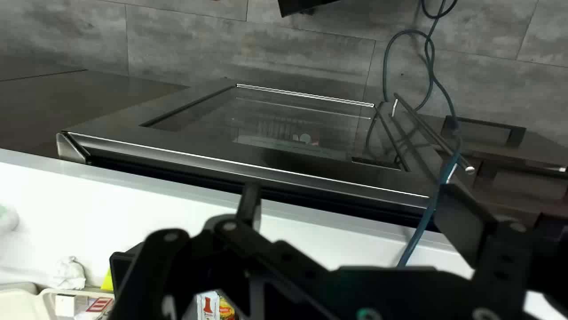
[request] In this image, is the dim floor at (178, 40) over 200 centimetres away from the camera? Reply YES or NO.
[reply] NO
